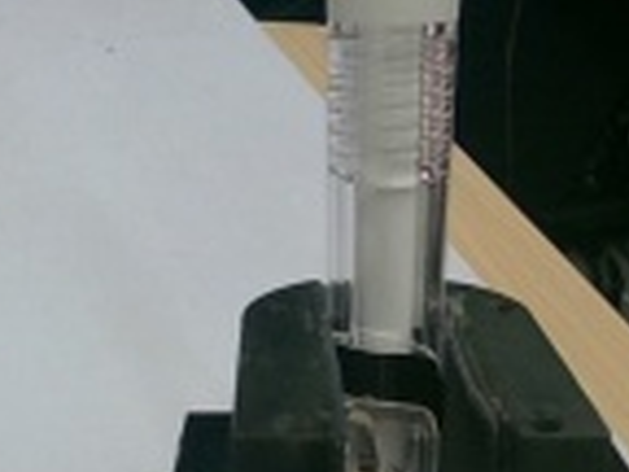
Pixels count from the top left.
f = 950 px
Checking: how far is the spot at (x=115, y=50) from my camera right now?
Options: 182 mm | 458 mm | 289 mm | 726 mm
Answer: 458 mm
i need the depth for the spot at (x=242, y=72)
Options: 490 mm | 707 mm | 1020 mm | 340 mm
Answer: 490 mm
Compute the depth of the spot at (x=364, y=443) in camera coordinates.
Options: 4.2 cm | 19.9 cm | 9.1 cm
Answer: 9.1 cm
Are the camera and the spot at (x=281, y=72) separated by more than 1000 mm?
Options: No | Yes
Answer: No
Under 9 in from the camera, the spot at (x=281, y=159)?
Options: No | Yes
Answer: No
